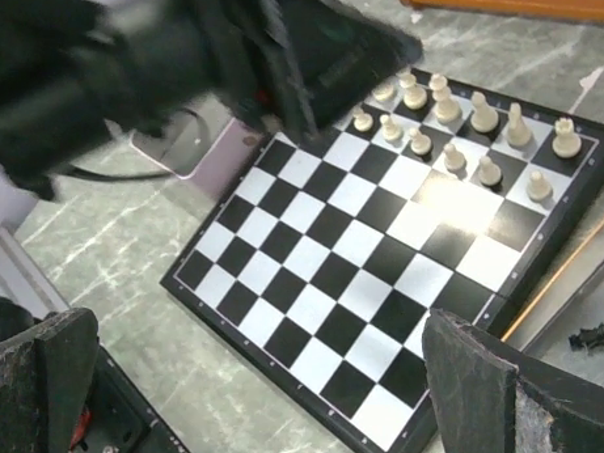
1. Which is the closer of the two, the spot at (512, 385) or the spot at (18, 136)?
The closer one is the spot at (512, 385).
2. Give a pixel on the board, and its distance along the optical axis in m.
(330, 310), 0.432 m
